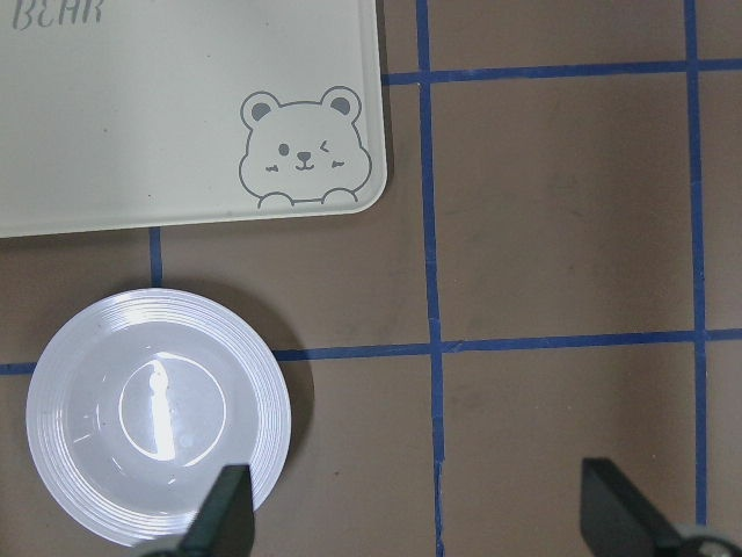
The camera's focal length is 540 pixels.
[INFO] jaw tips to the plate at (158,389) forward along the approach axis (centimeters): 31.2
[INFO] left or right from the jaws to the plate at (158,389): left
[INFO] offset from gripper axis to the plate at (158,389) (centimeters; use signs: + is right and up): [-20.4, -6.9]
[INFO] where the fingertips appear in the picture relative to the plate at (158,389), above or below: below
